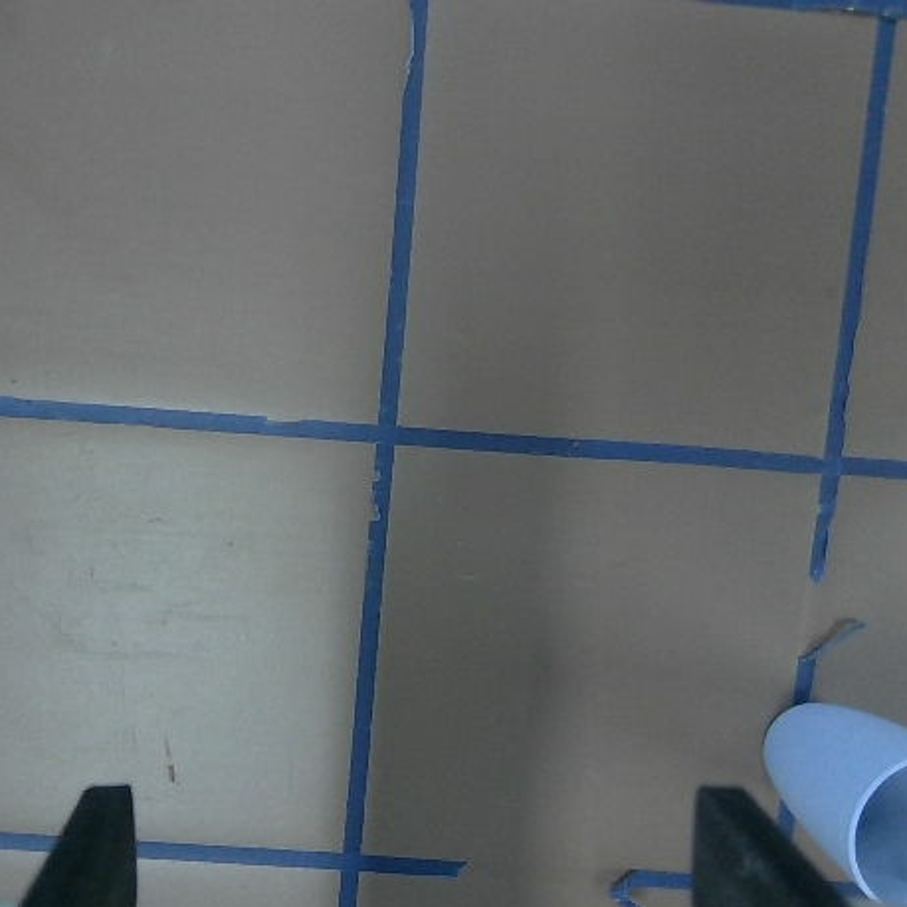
the cup at column 856, row 773 offset from the gripper tips along pointing direction	25.0 cm
fingertip-to-cup at column 856, row 773 lateral offset	22.7 cm to the right
